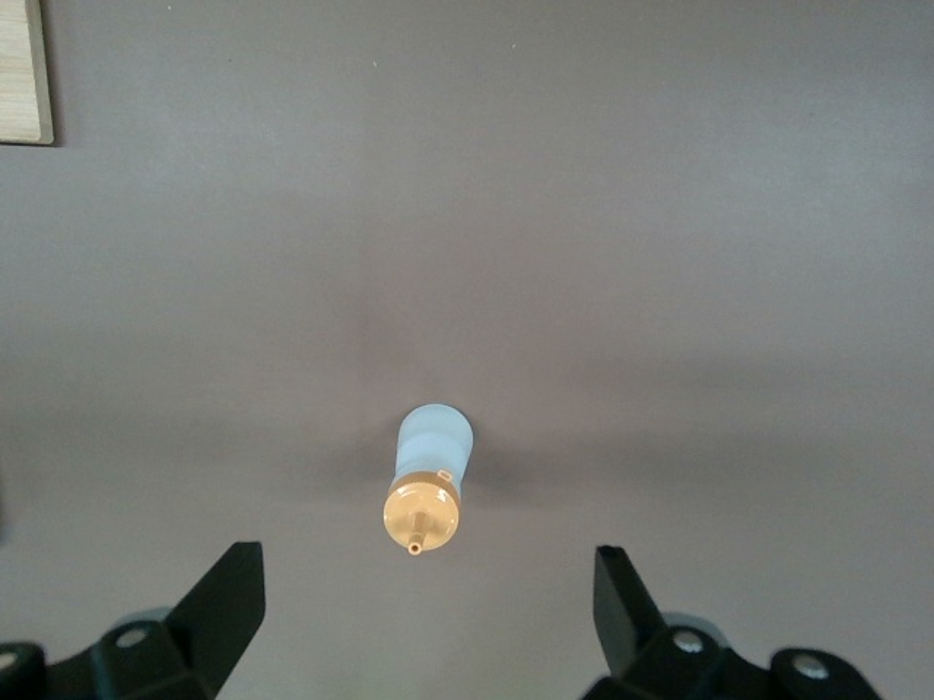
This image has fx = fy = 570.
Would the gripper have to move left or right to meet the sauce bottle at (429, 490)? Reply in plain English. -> Looks like left.
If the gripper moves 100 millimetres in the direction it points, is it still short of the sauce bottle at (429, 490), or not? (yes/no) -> Yes
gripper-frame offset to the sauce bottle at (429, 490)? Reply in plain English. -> Move the gripper 15 millimetres left, 62 millimetres down and 222 millimetres forward.
